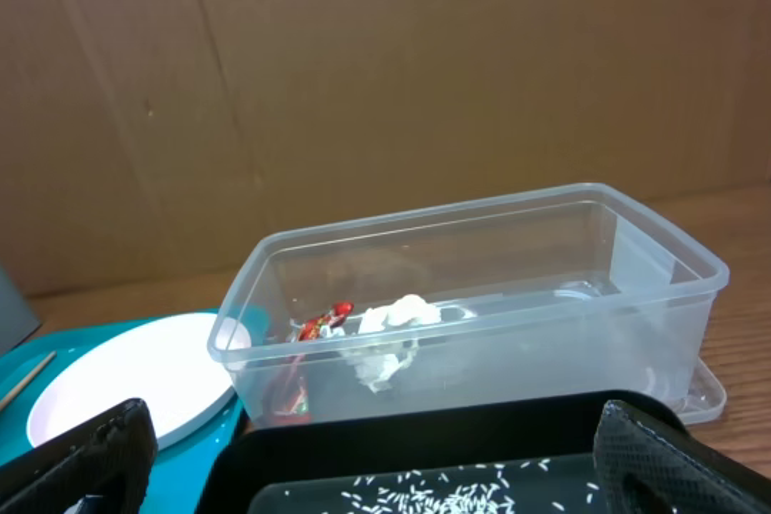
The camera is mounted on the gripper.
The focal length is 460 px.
Measured sideways from the fingers, the position of the pale round plate seen at (153, 364) is 21.6cm to the left.
The estimated depth of the pale round plate seen at (153, 364) from the camera is 45.0cm.
